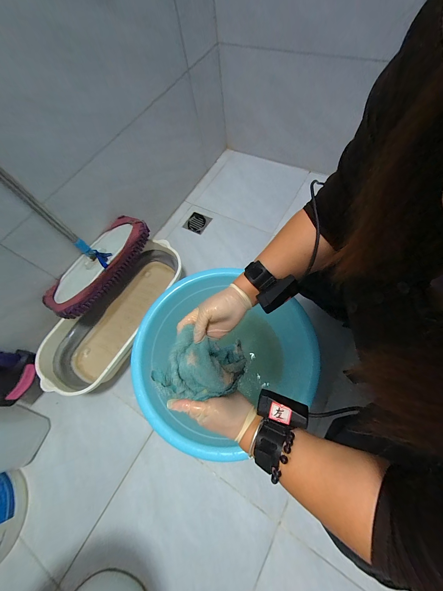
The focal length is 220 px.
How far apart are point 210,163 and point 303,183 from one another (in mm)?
431

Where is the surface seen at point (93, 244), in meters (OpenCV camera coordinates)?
(-0.410, -0.162, 0.716)

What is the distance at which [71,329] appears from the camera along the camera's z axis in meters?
0.735

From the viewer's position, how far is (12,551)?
59.0 centimetres

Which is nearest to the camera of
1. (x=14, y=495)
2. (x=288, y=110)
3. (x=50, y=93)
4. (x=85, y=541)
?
(x=50, y=93)

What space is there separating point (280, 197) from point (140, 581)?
126.4 cm

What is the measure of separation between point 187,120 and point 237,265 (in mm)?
560

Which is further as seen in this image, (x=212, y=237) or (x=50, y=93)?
(x=212, y=237)

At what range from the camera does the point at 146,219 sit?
2.969 ft

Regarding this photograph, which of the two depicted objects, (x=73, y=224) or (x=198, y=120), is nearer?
(x=73, y=224)

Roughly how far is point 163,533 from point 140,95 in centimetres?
125.3

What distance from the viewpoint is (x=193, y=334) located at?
375mm

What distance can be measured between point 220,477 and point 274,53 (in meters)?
1.305

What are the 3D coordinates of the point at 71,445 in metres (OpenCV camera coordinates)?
(-0.441, 0.441, 0.657)

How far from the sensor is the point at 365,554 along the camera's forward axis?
227 millimetres

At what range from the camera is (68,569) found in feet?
1.788

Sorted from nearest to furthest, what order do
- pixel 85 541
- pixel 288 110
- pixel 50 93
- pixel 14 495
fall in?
pixel 50 93
pixel 85 541
pixel 14 495
pixel 288 110

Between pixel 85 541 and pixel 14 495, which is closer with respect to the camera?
pixel 85 541

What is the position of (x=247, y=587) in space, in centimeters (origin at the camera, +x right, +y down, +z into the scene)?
(5.8, 65.5, 50.2)

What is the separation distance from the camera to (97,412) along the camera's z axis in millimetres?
702

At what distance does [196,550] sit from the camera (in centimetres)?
53.4

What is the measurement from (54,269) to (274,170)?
0.959m

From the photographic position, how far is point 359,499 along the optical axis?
241 millimetres
